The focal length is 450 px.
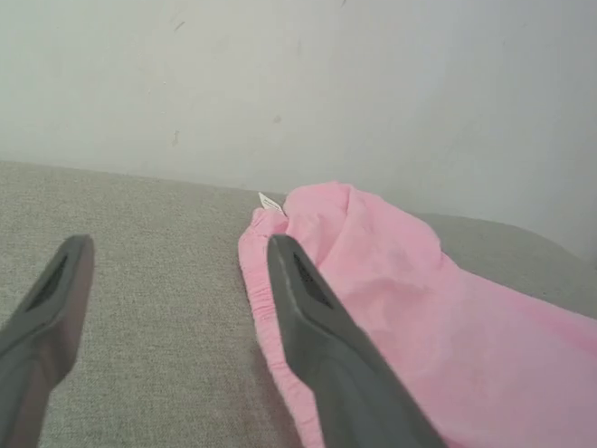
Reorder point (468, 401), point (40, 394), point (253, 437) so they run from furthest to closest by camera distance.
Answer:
point (468, 401)
point (253, 437)
point (40, 394)

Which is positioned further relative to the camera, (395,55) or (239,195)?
(395,55)

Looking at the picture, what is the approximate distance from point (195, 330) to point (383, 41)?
455 mm

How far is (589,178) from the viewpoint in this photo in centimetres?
90.1

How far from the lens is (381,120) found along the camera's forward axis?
2.091 feet

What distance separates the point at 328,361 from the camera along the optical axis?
77mm

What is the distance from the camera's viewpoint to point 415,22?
0.56 metres

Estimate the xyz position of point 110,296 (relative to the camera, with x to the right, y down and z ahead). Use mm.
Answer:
(-103, 41, 237)

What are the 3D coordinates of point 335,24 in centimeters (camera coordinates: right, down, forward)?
(4.3, -23.1, 52.3)

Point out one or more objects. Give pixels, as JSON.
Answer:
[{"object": "garment", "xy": [433, 341]}]

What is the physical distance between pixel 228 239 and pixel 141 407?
0.16 m

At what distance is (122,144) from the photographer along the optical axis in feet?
1.65

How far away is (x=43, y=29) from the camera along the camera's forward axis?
394 millimetres

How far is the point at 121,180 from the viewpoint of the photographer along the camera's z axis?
0.37m

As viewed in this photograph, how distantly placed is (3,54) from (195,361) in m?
0.38

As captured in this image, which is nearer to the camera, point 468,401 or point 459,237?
point 468,401

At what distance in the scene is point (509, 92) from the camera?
695 millimetres

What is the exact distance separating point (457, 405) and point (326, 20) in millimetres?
417
